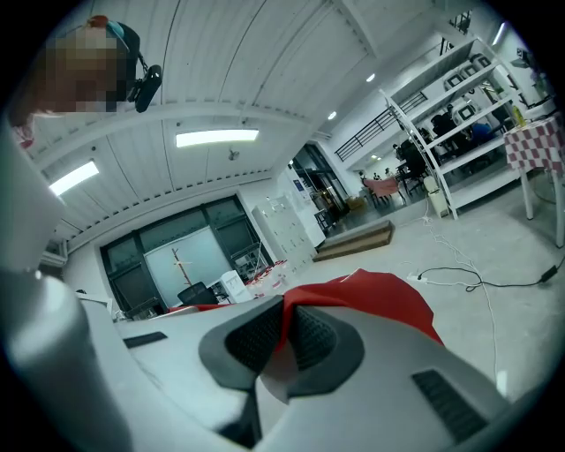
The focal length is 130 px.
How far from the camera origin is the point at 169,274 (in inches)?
87.93

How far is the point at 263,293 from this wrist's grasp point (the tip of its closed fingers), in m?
2.49

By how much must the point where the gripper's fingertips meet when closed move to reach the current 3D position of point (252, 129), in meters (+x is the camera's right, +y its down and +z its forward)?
(-0.493, -1.608, 1.644)

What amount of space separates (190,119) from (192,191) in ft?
5.51

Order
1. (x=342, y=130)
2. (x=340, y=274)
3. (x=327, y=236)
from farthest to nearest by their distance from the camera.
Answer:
1. (x=342, y=130)
2. (x=327, y=236)
3. (x=340, y=274)

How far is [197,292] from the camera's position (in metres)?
1.87

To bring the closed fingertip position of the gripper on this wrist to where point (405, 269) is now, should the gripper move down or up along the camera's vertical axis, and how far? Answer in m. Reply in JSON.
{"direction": "down", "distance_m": 0.400}

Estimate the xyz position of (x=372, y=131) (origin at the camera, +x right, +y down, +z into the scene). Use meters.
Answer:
(4.165, -4.643, 4.739)

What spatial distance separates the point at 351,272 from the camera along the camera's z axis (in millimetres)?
1830

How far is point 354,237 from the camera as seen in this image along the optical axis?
2.61 m

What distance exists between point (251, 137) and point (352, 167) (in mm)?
6294

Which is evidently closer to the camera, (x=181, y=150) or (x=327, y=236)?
(x=181, y=150)

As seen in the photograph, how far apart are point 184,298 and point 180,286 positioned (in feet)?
2.79

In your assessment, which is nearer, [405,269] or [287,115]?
[405,269]

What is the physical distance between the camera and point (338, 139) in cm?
598.9

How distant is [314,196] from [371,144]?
4.11m

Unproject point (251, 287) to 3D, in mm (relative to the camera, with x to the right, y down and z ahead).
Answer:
(-653, 1129, 2395)

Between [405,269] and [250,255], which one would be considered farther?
[250,255]

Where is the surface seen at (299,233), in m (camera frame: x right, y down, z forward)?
(0.372, 0.116, 3.320)

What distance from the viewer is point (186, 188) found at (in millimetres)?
2542

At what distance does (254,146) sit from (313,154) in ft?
15.19

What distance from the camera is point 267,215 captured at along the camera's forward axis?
9.894 ft

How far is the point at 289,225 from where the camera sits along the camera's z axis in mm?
3232

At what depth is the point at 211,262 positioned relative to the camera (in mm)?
2788

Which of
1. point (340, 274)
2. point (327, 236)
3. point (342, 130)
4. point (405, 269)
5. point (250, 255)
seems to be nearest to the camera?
point (405, 269)

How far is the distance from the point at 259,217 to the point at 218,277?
1.70 metres

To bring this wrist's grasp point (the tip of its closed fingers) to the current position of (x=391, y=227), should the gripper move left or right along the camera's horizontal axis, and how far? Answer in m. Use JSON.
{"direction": "right", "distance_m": 2.069}
